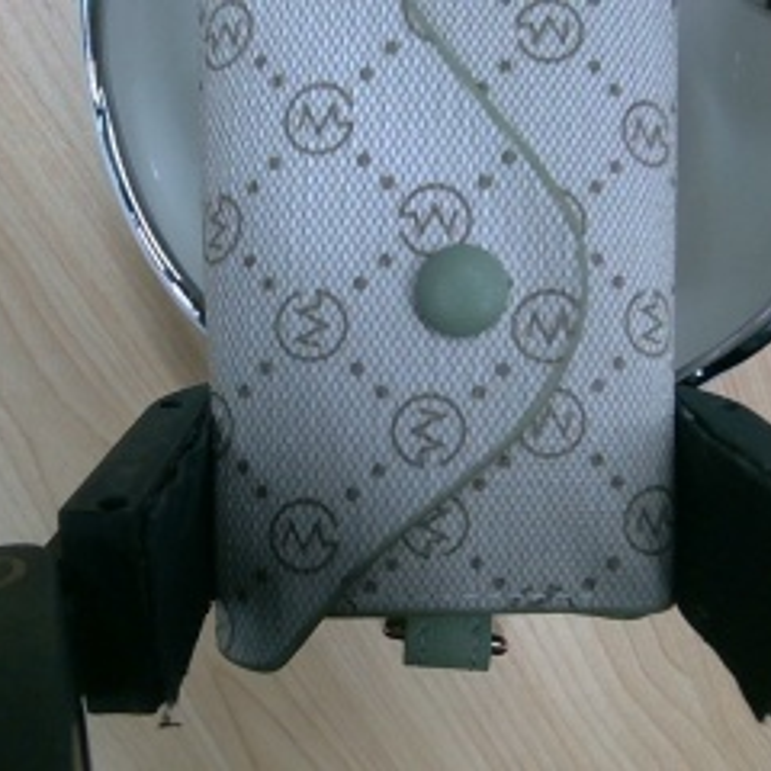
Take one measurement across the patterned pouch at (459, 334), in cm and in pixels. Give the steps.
True size ≈ 5.4 cm
Endpoints: (210, 334), (669, 334)
Size in the image = 669 - 210 = 459 px
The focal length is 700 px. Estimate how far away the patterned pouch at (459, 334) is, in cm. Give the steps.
Depth = focal length · true size / size in the image = 700 · 5.4 / 459 = 8.2 cm
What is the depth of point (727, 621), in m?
0.077
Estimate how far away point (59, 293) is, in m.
0.180
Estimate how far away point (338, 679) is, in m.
0.214
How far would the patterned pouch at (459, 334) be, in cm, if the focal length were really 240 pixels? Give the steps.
Depth = focal length · true size / size in the image = 240 · 5.4 / 459 = 2.8 cm
